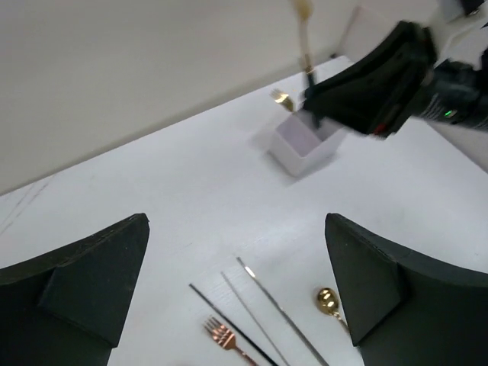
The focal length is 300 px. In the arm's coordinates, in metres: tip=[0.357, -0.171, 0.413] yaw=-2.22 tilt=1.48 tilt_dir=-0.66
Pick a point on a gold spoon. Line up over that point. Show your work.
Gold spoon: pixel (328, 300)
Going straight down, the gripper lands at: (215, 333)
Error right in the picture ≈ 0.195 m
Error up in the picture ≈ 0.053 m
Picture right, in the arm's axes = (cos(yaw), sin(yaw)) = (cos(-2.22), sin(-2.22)) = (-0.605, -0.797)
Picture up, in the arm's axes = (-sin(yaw), cos(yaw)) = (0.797, -0.605)
Move = error right × picture right + error up × picture up = 0.195 × (-0.605, -0.797) + 0.053 × (0.797, -0.605) = (-0.076, -0.187) m
Target = tip + move = (0.357, -0.171) + (-0.076, -0.187) = (0.281, -0.358) m
Distance to move = √((-0.076)² + (-0.187)²) = 0.202 m
Lined up before moving (within 0.02 m)? 0.202 ≥ 0.02, so no
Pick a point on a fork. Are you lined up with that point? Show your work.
Fork: pixel (219, 332)
Going straight down, the gripper lands at: (215, 333)
Error right in the picture ≈ 0.007 m
Error up in the picture ≈ 0.003 m
Picture right, in the arm's axes = (cos(yaw), sin(yaw)) = (cos(-2.22), sin(-2.22)) = (-0.605, -0.797)
Picture up, in the arm's axes = (-sin(yaw), cos(yaw)) = (0.797, -0.605)
Move = error right × picture right + error up × picture up = 0.007 × (-0.605, -0.797) + 0.003 × (0.797, -0.605) = (-0.002, -0.007) m
Target = tip + move = (0.357, -0.171) + (-0.002, -0.007) = (0.355, -0.178) m
Distance to move = √((-0.002)² + (-0.007)²) = 0.007 m
Lined up (within 0.02 m)? 0.007 < 0.02, so yes
